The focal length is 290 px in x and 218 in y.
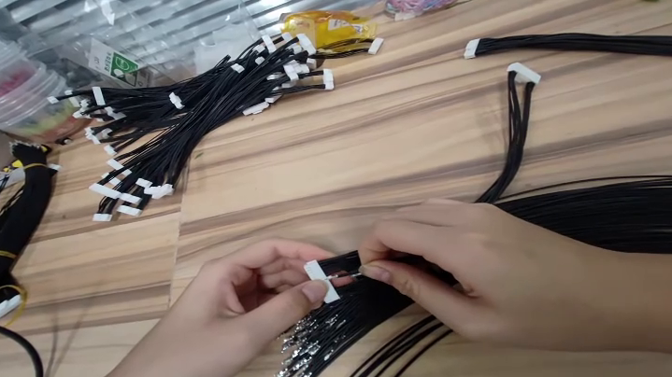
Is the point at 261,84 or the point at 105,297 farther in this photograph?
the point at 261,84

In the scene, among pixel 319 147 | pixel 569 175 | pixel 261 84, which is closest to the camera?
pixel 569 175

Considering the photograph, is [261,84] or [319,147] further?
[261,84]

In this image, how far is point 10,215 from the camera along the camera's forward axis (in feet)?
0.976

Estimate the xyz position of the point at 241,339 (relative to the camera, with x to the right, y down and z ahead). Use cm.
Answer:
(-4.2, 8.7, 12.6)

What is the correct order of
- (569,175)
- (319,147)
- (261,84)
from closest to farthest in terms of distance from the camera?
1. (569,175)
2. (319,147)
3. (261,84)

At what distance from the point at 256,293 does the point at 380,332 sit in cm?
7.6

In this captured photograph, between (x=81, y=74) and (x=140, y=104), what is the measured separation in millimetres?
221

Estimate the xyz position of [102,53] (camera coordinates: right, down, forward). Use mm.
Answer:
(-299, -230, 330)

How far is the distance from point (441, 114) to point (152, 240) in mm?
284

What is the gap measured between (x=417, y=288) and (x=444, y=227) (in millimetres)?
39

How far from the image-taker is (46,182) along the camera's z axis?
32.3cm

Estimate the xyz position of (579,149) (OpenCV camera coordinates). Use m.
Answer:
(0.153, -0.034, 0.211)

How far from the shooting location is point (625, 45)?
25.4 cm

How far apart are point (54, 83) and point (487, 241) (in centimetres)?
53.1

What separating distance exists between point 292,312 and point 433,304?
2.52 inches

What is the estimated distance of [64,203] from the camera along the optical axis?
0.982 ft

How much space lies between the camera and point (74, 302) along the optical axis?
0.222 metres

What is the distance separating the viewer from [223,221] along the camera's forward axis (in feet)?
0.778

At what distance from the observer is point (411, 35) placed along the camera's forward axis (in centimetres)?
32.9

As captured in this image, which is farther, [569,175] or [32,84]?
[32,84]

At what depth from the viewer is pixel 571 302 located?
0.121 metres

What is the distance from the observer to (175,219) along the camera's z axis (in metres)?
0.249
